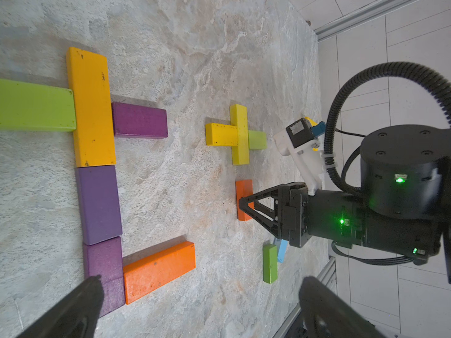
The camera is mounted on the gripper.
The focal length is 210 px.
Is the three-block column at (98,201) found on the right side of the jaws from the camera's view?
no
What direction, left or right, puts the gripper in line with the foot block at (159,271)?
left
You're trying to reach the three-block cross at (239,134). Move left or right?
right
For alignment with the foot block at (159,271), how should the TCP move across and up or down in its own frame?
4.3 centimeters left, 9.7 centimeters down
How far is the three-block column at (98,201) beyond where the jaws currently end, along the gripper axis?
7.9 centimeters
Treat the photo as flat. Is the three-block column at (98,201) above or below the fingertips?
above
